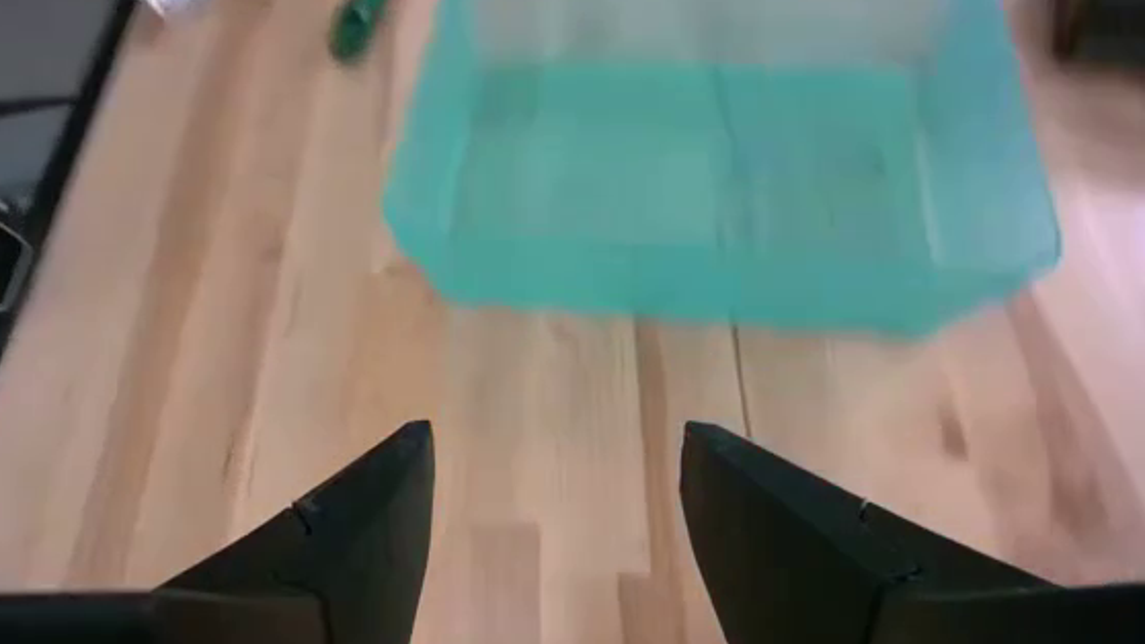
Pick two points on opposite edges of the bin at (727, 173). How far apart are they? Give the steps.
True size ~ 25.7 cm
Edges: (395, 156), (1039, 156)
Size in pixels = 1039 - 395 = 644 px
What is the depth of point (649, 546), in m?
0.27
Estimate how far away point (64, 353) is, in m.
0.34
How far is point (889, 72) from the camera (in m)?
0.36
